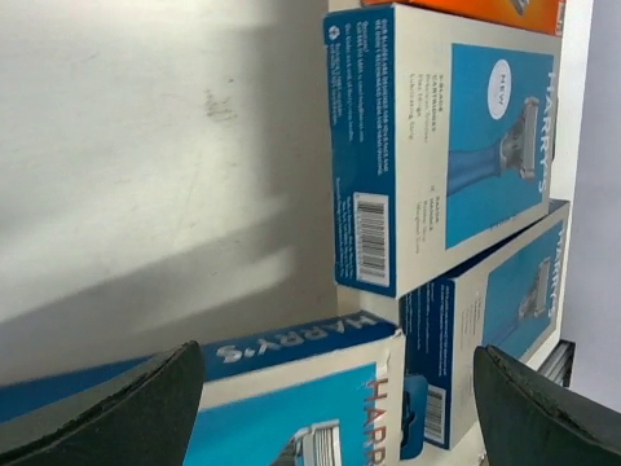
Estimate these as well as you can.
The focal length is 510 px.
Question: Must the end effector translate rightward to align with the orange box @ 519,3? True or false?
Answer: True.

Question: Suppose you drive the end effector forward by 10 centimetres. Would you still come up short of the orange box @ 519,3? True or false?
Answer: True.

